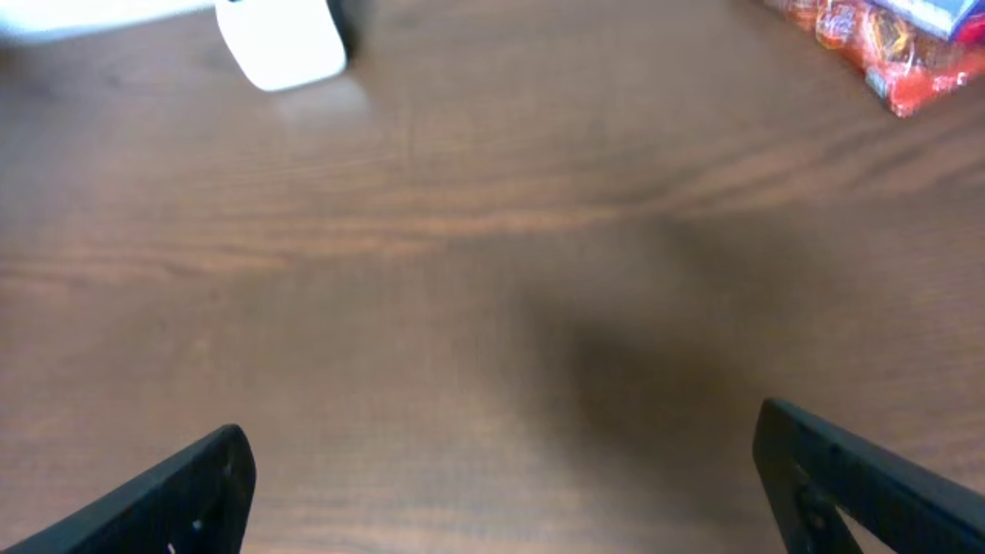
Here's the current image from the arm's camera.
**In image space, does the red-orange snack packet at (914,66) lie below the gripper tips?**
no

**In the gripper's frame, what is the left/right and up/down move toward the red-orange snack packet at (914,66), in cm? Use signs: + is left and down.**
-25.2, -6.2

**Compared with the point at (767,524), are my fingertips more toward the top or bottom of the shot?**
top

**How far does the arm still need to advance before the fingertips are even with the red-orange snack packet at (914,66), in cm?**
24.9

